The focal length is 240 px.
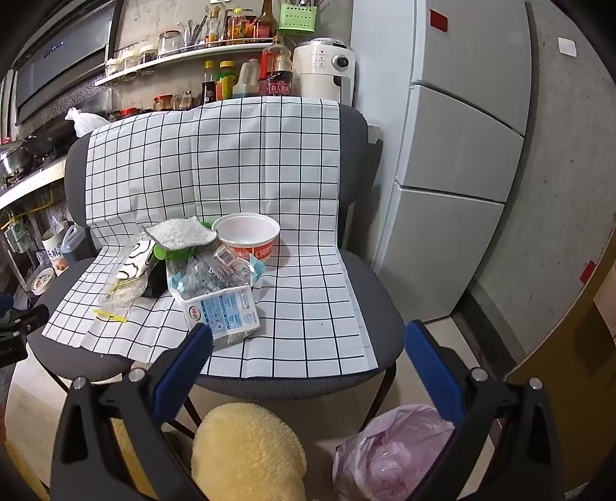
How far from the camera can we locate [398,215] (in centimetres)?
56.6

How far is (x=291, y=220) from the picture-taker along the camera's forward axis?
549mm

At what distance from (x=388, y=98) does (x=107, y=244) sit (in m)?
0.878

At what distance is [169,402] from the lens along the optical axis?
0.062 meters

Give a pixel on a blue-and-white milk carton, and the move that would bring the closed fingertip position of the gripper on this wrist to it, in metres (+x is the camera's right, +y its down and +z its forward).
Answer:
[223,308], offset (-0.120, 0.032, 0.186)

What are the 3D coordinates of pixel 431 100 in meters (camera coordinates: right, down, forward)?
(0.275, -0.355, 0.388)

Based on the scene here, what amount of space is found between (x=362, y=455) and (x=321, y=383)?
0.785 ft

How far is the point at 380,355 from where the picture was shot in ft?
1.051

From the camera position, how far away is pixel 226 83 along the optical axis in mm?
649

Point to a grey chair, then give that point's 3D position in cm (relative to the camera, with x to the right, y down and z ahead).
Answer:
[369, 301], at (11.1, 7.4, 41.3)

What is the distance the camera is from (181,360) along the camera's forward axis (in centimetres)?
7.7

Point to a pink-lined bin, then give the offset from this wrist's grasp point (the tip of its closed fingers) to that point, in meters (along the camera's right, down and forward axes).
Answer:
(389, 451), offset (0.234, 0.515, 0.359)

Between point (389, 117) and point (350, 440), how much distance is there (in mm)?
807

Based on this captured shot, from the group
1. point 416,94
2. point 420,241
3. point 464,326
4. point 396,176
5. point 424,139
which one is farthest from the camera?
point 464,326

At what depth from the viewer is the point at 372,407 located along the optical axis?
0.426 m

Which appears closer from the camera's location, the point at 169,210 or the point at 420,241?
the point at 169,210

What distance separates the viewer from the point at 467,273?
786 mm

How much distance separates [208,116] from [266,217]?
273mm

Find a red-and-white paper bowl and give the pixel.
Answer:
(248, 237)

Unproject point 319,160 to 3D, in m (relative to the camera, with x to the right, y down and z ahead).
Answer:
(0.026, -0.221, 0.496)

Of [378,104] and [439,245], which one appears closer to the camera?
[378,104]
